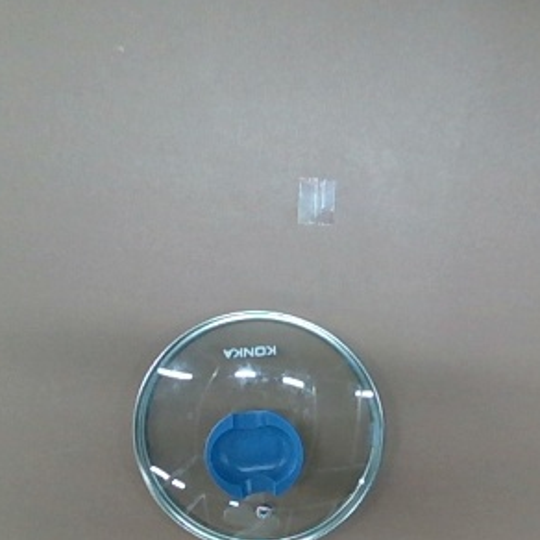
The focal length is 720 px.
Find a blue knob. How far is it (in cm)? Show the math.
Pixel: (252, 446)
Edges: (204, 454), (302, 454)
Span in the image = 302 − 204 = 98 px
Actual span ≈ 6.1 cm
Distance from the camera = focal length × actual span / span in the image = 720 × 6.1 / 98 = 44.8 cm
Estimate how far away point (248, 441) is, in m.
0.45
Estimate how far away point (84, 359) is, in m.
0.49
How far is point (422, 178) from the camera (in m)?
0.47
